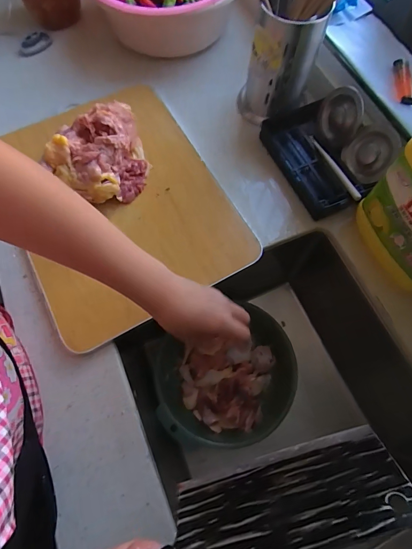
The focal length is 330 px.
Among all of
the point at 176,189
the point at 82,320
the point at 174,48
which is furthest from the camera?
the point at 174,48

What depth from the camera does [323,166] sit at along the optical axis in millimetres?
529

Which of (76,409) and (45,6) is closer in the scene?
(76,409)

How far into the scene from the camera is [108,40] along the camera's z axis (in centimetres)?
62.4

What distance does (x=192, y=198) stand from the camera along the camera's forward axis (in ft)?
1.673

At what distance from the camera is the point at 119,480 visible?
387mm

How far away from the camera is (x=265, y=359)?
24.12 inches

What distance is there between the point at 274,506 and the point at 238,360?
346 mm

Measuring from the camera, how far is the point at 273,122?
1.786 ft

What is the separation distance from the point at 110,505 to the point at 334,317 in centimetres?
62.7

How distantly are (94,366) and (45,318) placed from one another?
0.096 metres

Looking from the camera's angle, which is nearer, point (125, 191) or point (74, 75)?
point (125, 191)

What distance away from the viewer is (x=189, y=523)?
27.7cm

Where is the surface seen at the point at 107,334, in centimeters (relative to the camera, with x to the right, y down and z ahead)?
(-13.1, 7.9, 44.1)

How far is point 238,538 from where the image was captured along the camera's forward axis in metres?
0.253

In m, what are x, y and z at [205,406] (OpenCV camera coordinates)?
(-0.002, 0.232, 0.589)

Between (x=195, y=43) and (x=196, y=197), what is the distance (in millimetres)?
317

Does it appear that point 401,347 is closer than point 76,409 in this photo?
No

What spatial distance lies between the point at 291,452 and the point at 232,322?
0.431 feet

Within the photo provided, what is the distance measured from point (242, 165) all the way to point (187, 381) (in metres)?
0.394

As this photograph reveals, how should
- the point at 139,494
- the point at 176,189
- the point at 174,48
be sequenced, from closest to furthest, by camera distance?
the point at 139,494 → the point at 176,189 → the point at 174,48

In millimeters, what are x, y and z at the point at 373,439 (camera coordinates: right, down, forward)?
(142, 140, 289)

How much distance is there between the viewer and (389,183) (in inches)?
15.46
